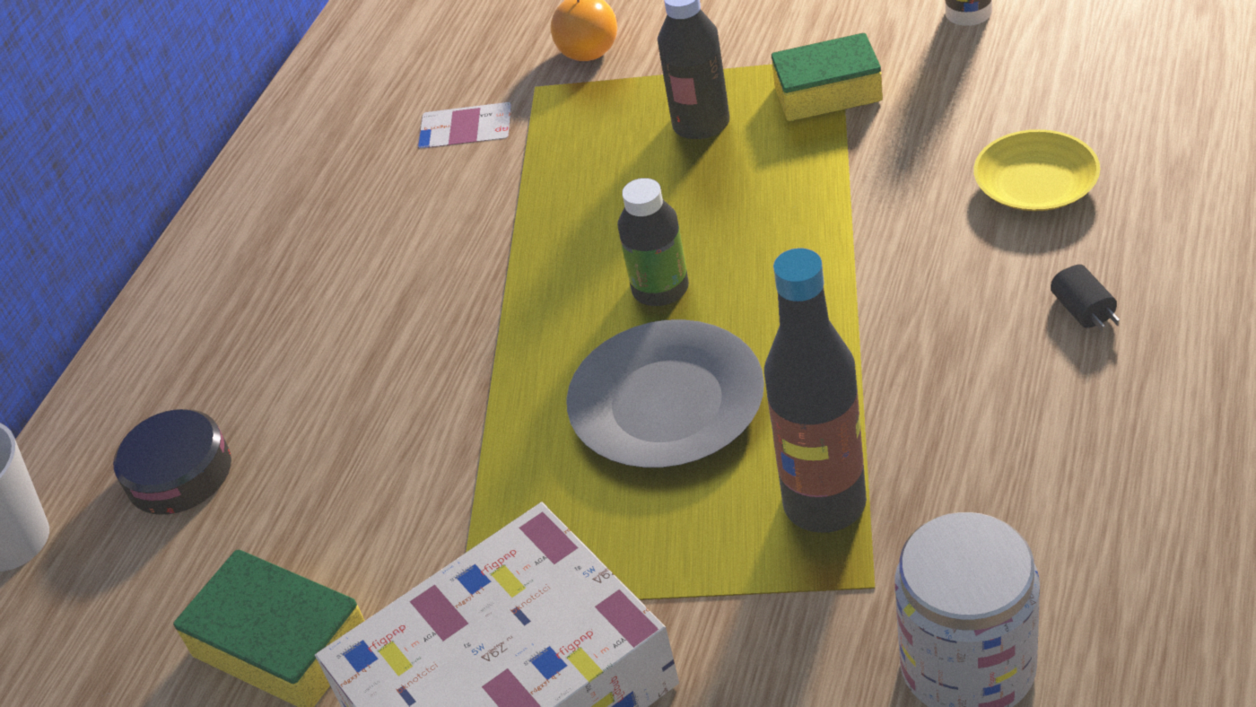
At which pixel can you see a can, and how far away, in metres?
(172, 461), 1.275 metres

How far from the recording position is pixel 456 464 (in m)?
1.27

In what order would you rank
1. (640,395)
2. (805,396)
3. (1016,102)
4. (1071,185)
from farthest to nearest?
1. (1016,102)
2. (1071,185)
3. (640,395)
4. (805,396)

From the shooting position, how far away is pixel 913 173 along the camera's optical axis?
4.679 ft

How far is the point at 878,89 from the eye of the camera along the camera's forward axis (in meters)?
1.49

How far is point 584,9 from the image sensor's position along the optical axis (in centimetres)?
157.4

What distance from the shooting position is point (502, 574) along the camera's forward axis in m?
1.11

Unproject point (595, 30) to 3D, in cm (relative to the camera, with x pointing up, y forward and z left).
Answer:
(30.5, 157.4, 3.1)

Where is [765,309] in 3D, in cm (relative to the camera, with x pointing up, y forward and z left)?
(3.5, 133.7, -11.0)

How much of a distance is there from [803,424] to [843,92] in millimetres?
485

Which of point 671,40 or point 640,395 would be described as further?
point 671,40

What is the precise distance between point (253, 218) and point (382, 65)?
9.31 inches

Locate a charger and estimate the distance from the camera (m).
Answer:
(1085, 297), 1.259 m

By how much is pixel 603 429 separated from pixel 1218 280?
19.22 inches

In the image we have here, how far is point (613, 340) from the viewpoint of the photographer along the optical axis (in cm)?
131.8

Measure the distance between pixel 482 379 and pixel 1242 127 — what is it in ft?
2.20

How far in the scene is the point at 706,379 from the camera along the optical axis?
128.9cm

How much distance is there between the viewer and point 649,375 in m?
1.30

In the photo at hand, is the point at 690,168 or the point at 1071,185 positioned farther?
the point at 690,168
